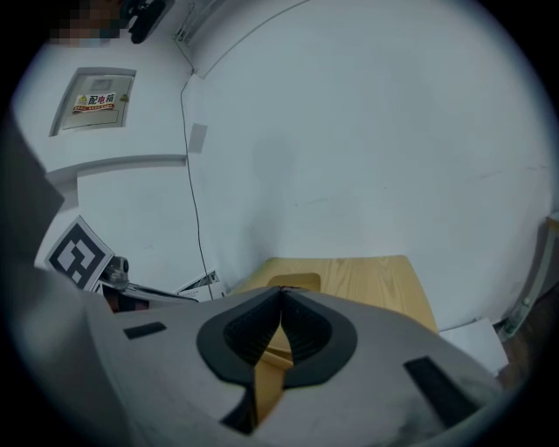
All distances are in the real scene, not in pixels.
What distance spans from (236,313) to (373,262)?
1.603 ft

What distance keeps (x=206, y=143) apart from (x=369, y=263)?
1.055 metres

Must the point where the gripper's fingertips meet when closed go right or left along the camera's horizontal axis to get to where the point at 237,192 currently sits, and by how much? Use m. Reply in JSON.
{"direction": "left", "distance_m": 0.221}

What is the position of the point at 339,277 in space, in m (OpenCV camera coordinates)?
(0.191, 0.178, 0.388)

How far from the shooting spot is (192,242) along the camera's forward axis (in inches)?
29.05

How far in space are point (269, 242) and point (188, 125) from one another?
867 millimetres

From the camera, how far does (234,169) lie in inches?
25.02

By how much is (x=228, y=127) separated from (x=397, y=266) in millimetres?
953

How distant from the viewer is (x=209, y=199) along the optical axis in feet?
2.669

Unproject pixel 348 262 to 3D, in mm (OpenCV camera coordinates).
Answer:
(251, 148, 446)

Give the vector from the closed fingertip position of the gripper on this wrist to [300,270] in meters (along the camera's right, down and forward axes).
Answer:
(0.087, 0.133, 0.386)

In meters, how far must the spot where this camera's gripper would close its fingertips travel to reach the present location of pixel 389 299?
0.331

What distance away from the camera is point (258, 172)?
570 mm

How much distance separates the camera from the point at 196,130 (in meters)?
0.621

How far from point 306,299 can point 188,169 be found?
3.192 ft

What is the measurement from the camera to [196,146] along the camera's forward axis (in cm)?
69.2

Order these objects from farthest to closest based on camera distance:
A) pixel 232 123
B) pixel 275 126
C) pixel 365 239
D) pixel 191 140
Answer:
pixel 191 140
pixel 232 123
pixel 275 126
pixel 365 239

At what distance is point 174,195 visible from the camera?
657 millimetres

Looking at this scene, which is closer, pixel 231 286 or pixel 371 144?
pixel 371 144

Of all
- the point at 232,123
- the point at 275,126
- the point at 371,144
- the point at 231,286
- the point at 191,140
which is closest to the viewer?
the point at 371,144

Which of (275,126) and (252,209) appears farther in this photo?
(252,209)

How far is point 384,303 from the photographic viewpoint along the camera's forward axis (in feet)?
0.770

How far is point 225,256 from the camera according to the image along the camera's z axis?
2.921ft

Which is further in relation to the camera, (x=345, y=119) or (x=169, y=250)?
(x=169, y=250)

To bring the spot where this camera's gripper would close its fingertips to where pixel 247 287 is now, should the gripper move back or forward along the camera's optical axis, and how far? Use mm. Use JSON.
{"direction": "forward", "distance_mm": 348}

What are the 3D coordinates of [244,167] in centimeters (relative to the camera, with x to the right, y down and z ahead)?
(-17.7, -27.0, 60.2)

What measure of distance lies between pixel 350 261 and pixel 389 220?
0.201 meters
